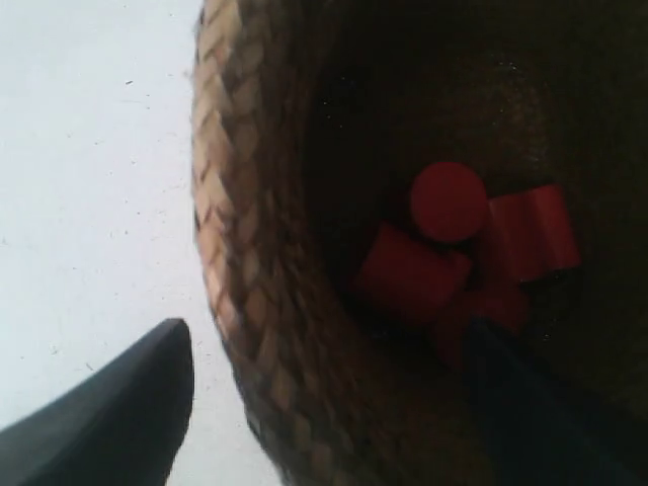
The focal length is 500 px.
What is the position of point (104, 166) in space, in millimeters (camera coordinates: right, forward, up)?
(-140, 324, 35)

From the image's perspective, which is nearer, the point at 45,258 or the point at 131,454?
the point at 131,454

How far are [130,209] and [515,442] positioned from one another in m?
0.284

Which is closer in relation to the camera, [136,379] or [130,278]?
[136,379]

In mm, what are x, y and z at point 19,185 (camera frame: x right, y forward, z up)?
(-187, 312, 22)

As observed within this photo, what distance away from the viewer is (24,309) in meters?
0.303

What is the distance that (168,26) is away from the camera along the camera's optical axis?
346 mm

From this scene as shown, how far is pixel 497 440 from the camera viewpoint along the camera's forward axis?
10.0 cm

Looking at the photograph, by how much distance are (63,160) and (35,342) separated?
113 millimetres

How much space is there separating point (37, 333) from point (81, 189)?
0.091 meters

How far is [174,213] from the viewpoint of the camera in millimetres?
327

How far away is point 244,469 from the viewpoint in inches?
12.38

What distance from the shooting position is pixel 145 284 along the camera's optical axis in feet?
1.042

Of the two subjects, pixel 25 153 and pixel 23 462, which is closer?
pixel 23 462

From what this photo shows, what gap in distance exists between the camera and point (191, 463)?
1.013 ft

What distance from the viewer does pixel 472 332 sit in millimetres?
112

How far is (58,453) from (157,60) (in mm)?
318
